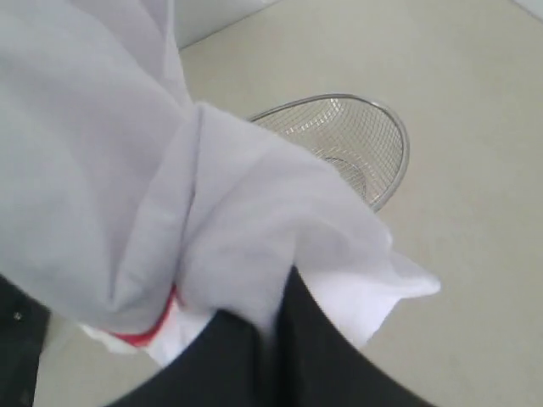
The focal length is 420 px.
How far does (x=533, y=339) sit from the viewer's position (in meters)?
0.323

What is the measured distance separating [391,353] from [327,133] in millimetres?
265

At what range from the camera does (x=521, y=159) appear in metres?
0.418

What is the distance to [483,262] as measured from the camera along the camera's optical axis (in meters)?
0.370

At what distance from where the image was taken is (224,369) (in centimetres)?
6.9

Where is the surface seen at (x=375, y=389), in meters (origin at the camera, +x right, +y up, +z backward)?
(0.016, -0.031, -0.063)

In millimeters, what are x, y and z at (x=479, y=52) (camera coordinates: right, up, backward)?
(263, 168, -531)

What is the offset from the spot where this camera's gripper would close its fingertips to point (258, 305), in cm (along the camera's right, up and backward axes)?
(-0.2, 0.5, 2.7)

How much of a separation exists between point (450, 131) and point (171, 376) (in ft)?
1.535

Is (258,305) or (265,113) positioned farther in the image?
(265,113)

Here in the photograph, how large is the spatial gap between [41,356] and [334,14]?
64.8 centimetres

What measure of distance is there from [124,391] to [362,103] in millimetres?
391

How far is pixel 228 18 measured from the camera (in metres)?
0.799

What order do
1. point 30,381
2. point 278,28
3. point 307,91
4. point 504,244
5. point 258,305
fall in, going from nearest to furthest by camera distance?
point 258,305, point 504,244, point 30,381, point 307,91, point 278,28

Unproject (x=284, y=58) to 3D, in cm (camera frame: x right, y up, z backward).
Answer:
(2.3, 20.7, -68.0)

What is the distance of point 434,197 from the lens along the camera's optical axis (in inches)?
16.81

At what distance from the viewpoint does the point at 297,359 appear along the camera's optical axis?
7.3 centimetres

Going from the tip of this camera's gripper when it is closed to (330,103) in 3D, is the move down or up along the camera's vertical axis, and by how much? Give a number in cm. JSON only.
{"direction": "up", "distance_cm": 13.0}

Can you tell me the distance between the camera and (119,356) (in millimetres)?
449

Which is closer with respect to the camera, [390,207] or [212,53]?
[390,207]

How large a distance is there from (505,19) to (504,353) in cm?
43.1

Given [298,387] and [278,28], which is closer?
[298,387]

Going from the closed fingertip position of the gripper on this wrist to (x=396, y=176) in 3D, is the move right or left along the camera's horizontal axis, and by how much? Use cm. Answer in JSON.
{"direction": "right", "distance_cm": 11.6}

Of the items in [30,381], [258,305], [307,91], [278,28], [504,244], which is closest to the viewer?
[258,305]

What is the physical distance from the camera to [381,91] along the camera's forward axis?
1.802 ft

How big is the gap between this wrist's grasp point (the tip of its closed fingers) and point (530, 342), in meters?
0.297

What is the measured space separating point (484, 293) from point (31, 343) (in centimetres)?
48.3
